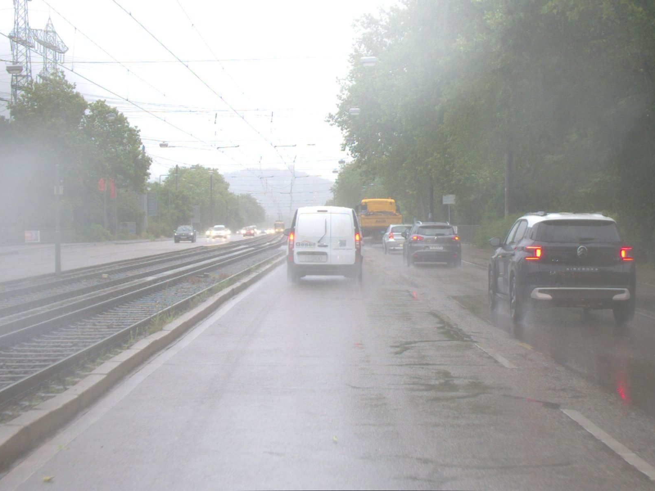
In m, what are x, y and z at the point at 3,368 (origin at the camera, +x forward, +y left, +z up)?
(16.12, 3.70, -1.39)

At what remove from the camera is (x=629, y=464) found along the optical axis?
28.5 feet

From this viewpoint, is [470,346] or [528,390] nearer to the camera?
[528,390]

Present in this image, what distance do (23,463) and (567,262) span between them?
1223cm

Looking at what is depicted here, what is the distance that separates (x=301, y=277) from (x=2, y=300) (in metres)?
6.51

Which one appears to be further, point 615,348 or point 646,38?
point 646,38

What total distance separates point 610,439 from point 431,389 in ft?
8.27

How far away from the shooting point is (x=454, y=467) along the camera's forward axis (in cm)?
852

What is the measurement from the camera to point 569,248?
63.8 feet

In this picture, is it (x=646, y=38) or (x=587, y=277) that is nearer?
(x=587, y=277)

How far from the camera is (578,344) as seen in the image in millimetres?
19433

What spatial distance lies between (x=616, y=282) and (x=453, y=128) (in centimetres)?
5984

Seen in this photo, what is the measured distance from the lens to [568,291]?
19.4 m

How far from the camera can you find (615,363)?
19373 millimetres

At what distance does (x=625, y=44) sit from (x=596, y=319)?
20485mm

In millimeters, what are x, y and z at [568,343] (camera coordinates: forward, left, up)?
(19441, -3349, -1359)

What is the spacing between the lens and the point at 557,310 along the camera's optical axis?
1949cm

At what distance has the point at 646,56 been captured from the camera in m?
35.1

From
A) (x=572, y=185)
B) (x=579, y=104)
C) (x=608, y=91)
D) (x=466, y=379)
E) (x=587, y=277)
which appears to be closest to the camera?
(x=466, y=379)

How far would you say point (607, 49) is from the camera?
3858 centimetres

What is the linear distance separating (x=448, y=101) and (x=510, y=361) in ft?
207

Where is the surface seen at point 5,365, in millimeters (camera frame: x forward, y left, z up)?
(16581, 3790, -1401)

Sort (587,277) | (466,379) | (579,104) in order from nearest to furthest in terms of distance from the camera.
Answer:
(466,379) < (587,277) < (579,104)
